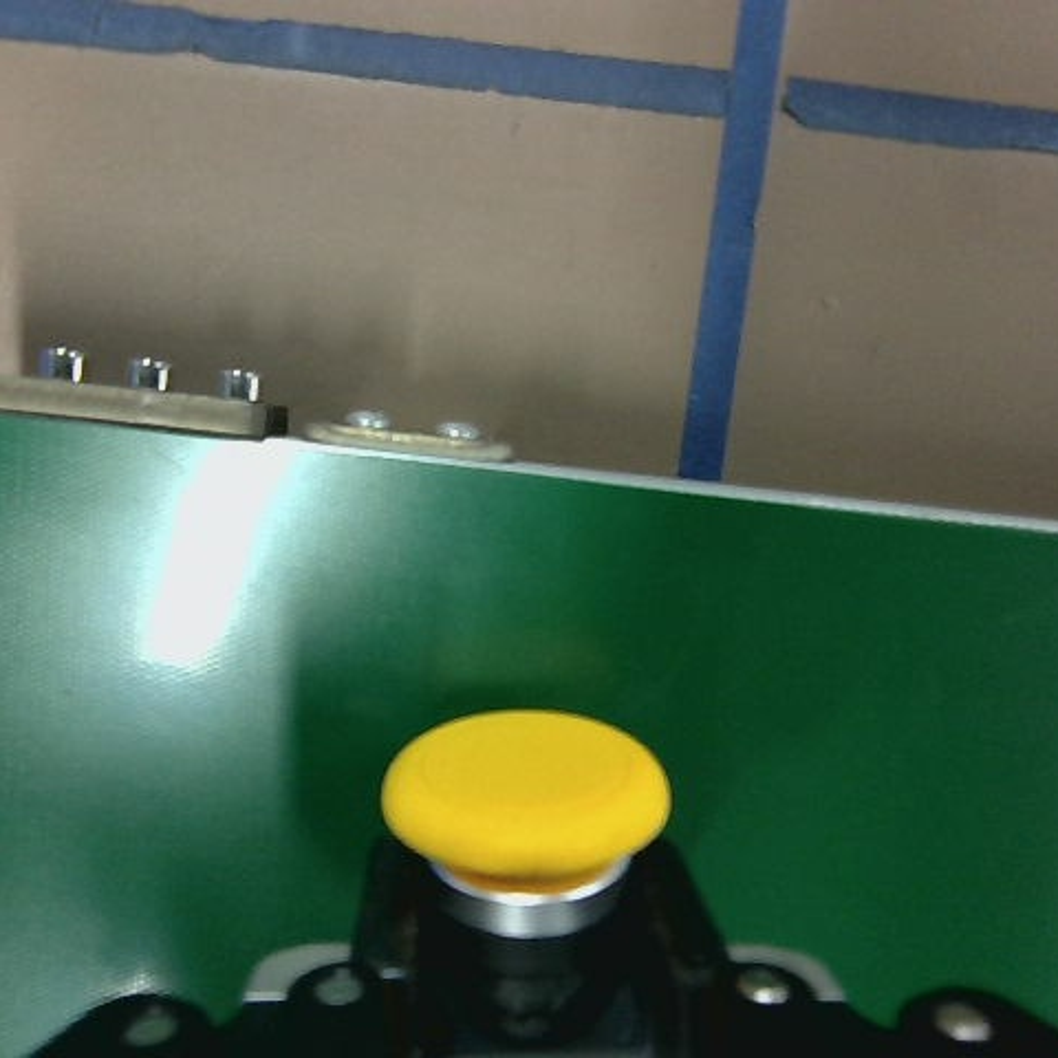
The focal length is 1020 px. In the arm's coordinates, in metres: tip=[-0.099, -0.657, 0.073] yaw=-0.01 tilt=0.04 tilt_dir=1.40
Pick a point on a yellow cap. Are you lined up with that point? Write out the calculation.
Yellow cap: at (521, 799)
Where the gripper would land: (539, 899)
Error right in the image ≈ -0.003 m
Error up in the image ≈ 0.021 m
Image right, in the arm's axes = (cos(yaw), sin(yaw)) = (cos(-0.01), sin(-0.01)) = (1.000, -0.010)
Image up, in the arm's axes = (-sin(yaw), cos(yaw)) = (0.010, 1.000)
Move = error right × image right + error up × image up = -0.003 × (1.000, -0.010) + 0.021 × (0.010, 1.000) = (-0.003, 0.021) m
Target = tip + move = (-0.099, -0.657) + (-0.003, 0.021) = (-0.102, -0.636) m
Distance to move = √((-0.003)² + 0.021²) = 0.021 m
Lined up (within 0.02 m)? 0.021 ≥ 0.02, so no
